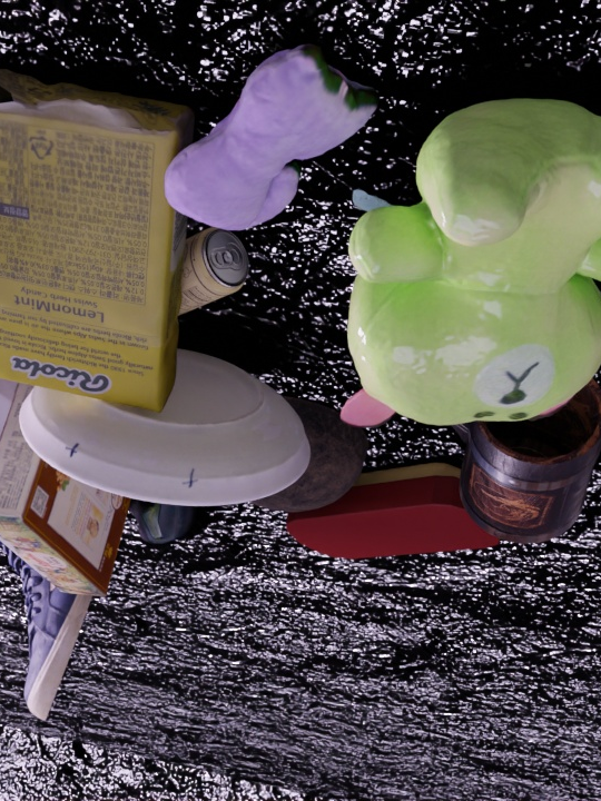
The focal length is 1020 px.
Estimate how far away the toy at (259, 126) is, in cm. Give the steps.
Edge pixels: (335, 68), (190, 218)
Real size ≈ 9.5 cm
Size in the image = √((335 - 190)² + (218 - 68)²) = 209 px
Depth = focal length · real size / size in the image = 1020 · 9.5 / 209 = 46.4 cm
